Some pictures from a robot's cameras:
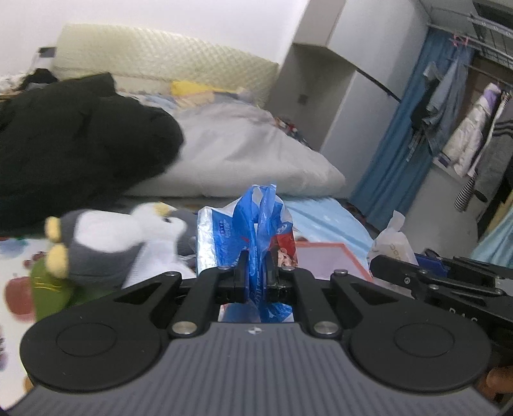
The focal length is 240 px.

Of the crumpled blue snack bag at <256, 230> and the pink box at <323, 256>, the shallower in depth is the crumpled blue snack bag.
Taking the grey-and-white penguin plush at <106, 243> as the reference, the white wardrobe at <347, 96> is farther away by 4 ft.
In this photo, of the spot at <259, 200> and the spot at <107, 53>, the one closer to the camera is the spot at <259, 200>.
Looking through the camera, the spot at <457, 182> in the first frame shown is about 5 ft away.
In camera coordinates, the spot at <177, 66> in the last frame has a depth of 5 ft.
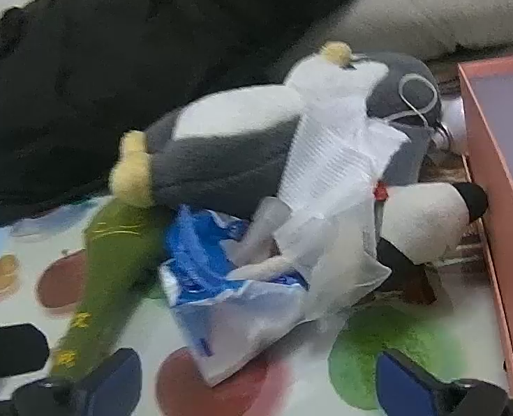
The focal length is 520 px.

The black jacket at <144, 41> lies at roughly 2 ft from the camera.
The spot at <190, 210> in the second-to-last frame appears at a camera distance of 2 ft.
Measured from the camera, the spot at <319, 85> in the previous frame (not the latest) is 6 ft away.
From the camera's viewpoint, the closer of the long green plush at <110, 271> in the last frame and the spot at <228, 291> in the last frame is the spot at <228, 291> in the last frame.
